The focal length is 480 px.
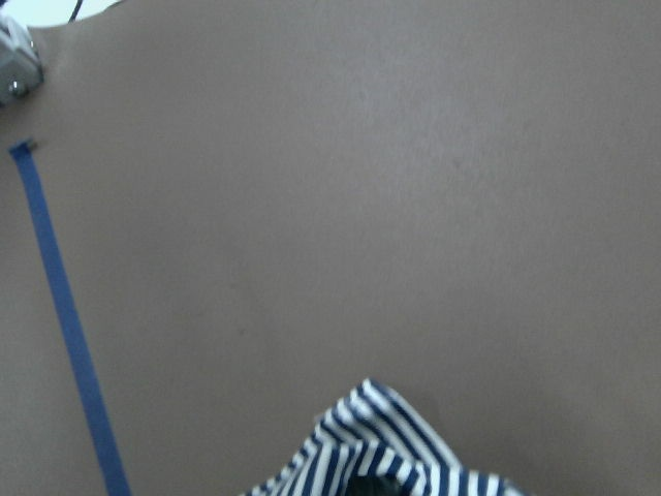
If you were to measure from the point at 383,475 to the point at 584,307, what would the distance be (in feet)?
0.322

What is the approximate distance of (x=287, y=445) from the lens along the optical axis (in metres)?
0.191

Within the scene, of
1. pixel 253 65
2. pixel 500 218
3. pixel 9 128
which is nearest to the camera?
pixel 500 218

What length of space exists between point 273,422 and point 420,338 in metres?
0.069

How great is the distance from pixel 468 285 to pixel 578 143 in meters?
0.077

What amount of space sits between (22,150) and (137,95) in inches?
2.93

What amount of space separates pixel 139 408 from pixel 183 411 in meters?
0.021

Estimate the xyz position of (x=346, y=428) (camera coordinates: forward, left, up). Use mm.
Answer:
(185, -6, -71)

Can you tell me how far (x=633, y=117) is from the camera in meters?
0.199

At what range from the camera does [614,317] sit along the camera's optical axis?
17.8 cm

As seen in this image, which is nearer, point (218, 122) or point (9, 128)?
point (218, 122)

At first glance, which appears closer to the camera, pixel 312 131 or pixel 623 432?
pixel 623 432

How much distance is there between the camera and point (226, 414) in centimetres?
20.0

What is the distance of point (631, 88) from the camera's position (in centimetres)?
20.3

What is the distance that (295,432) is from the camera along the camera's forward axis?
19.2 cm

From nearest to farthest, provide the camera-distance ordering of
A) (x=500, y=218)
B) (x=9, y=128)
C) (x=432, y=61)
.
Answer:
(x=500, y=218), (x=432, y=61), (x=9, y=128)

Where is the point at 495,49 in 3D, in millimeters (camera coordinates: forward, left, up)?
(223, -76, 92)

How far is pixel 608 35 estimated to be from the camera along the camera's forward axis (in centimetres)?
21.2

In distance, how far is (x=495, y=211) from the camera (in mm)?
201

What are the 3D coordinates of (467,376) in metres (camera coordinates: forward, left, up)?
(0.184, -0.052, -0.050)

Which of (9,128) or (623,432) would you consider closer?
(623,432)

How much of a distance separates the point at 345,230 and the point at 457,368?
0.244 ft

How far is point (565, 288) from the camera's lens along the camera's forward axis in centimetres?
18.5
